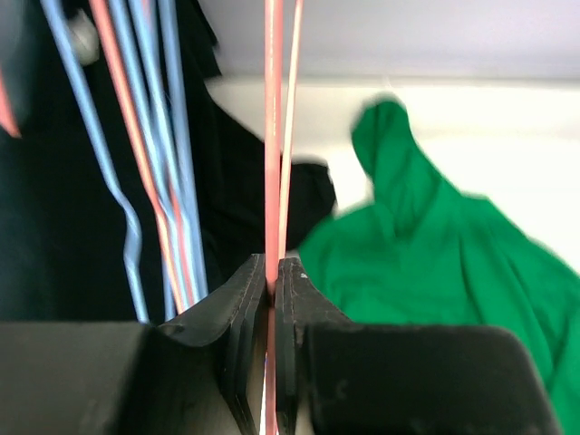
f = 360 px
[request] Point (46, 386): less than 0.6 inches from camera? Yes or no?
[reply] no
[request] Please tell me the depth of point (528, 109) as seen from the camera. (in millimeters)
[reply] 583 millimeters or so.
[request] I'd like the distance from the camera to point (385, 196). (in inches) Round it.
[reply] I'd say 20 inches.
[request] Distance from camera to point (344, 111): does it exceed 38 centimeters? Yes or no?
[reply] yes
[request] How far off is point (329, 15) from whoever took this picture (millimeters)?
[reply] Close to 490 millimeters.
